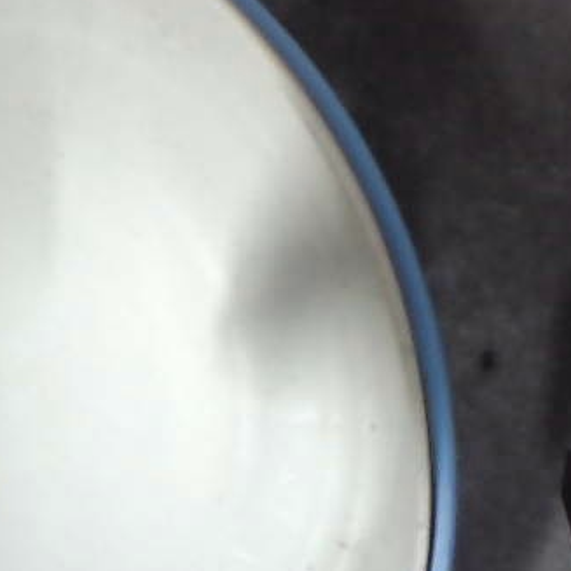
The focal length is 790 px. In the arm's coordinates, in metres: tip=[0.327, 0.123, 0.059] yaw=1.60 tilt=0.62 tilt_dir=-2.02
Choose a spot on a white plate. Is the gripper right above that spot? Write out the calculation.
White plate: at (53, 308)
Going straight down, the gripper lands at: (337, 444)
Offset right in the image ≈ -0.072 m
Offset up in the image ≈ 0.019 m
Image right, in the arm's axes = (cos(yaw), sin(yaw)) = (cos(1.60), sin(1.60)) = (-0.029, 1.000)
Image up, in the arm's axes = (-sin(yaw), cos(yaw)) = (-1.000, -0.029)
Move = offset right × image right + offset up × image up = -0.072 × (-0.029, 1.000) + 0.019 × (-1.000, -0.029) = (-0.017, -0.073) m
New position = tip + move = (0.327, 0.123) + (-0.017, -0.073) = (0.310, 0.050) m
Distance to move = √((-0.017)² + (-0.073)²) = 0.075 m
Lined up (within 0.02 m)? 0.075 ≥ 0.02, so no
